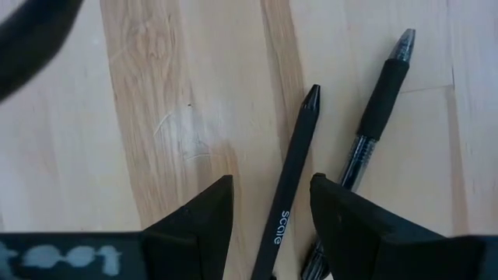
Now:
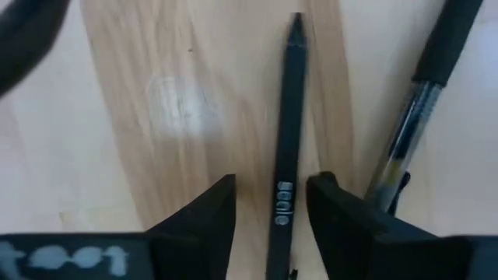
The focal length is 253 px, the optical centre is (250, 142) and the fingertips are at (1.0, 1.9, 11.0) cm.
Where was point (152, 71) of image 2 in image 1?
[160, 120]
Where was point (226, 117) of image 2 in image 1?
[214, 157]
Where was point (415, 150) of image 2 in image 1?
[357, 190]
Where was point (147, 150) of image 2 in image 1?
[152, 179]
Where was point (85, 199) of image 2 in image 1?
[99, 216]
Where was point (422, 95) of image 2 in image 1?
[361, 146]
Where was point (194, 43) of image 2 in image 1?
[192, 100]
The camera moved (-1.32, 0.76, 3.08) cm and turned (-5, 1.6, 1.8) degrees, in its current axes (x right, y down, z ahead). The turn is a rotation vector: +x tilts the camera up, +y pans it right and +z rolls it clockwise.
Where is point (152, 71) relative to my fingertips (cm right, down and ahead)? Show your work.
Same point in image 1: (160, 120)
Lens distortion: small
With the camera's turn undone = (160, 120) rotated by (5, -1.6, -1.8) degrees = (150, 100)
Disparity in y = 100 - 71 = 29 px
Pixels from centre = 100 - 142 = -42 px
Depth = (focal length × move down - pixels from centre × move ahead) / disparity = (253 × 0.76 - (-42) × 3.08) / 29 = (192.28 - (-129.36)) / 29 = 321.64 / 29 = 11.1 cm
Right of the camera = (x - centre x) × depth / focal length = (152 - 250) × 11.1 / 253 = -4.3 cm
Down from the camera = (y - centre y) × depth / focal length = (71 - 142) × 11.1 / 253 = -3.1 cm
Offset = (right, down, depth) - fingertips = (-4.3, -3.1, 11.1) - (1.0, 1.9, 11.0) = (-5.3, -5.0, 0.1) cm
Would closing now pinch that exact spot? no
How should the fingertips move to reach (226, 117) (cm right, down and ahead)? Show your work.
Same point in image 1: (214, 157)
Lens distortion: small
With the camera's turn undone = (214, 157) rotated by (5, -1.6, -1.8) degrees = (207, 136)
Disparity in x = 207 - 226 = -19 px
Pixels from centre = 207 - 250 = -43 px
Depth = (focal length × move right - pixels from centre × move ahead) / disparity = (253 × (-1.32) - (-43) × 3.08) / (-19) = (-333.96 - (-132.44)) / (-19) = -201.52 / (-19) = 10.6 cm
Right of the camera = (x - centre x) × depth / focal length = (226 - 250) × 10.6 / 253 = -1.0 cm
Down from the camera = (y - centre y) × depth / focal length = (117 - 142) × 10.6 / 253 = -1.0 cm
Offset = (right, down, depth) - fingertips = (-1.0, -1.0, 10.6) - (1.0, 1.9, 11.0) = (-2.0, -2.9, -0.4) cm
Would closing now pinch that exact spot? no
